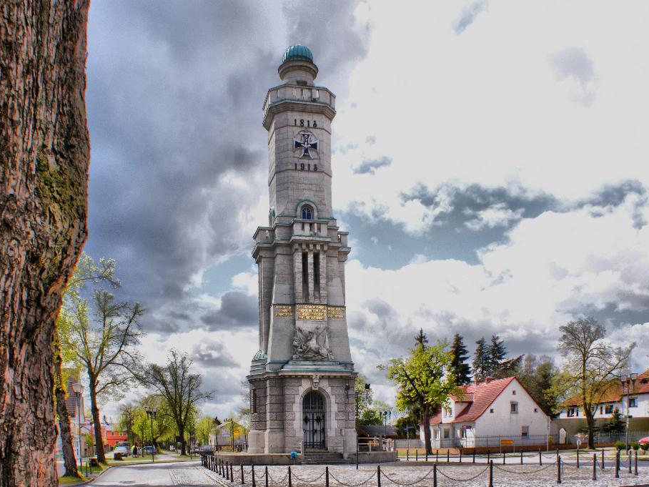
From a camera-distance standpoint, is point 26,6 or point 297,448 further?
point 297,448

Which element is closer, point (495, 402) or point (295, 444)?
point (295, 444)

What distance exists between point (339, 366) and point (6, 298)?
130 feet

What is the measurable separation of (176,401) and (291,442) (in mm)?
30435

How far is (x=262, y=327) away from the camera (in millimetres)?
47149

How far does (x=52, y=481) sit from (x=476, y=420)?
2131 inches

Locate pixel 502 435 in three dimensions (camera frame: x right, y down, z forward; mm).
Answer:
(15490, 16708, 56019)

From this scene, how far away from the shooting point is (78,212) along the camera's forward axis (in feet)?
19.1

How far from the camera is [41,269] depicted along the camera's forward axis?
17.9 ft

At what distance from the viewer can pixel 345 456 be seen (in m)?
40.6

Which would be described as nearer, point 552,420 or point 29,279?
point 29,279

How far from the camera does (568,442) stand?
61242mm

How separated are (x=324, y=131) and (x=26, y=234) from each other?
148ft

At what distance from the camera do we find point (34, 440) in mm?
5370

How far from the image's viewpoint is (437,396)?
166 ft

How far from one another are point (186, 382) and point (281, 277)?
28.8 m

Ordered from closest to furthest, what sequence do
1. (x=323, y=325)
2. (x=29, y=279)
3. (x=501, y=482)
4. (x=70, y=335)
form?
1. (x=29, y=279)
2. (x=501, y=482)
3. (x=70, y=335)
4. (x=323, y=325)

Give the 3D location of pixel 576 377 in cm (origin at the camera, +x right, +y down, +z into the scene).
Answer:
(2089, 1115, 5358)

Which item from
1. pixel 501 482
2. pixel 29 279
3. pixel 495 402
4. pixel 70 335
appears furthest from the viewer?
pixel 495 402

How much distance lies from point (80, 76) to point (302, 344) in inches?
1516

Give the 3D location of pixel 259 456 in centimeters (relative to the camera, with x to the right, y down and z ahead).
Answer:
(-394, 1283, 3860)

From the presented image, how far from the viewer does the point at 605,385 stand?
2117 inches

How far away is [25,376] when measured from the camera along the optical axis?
211 inches
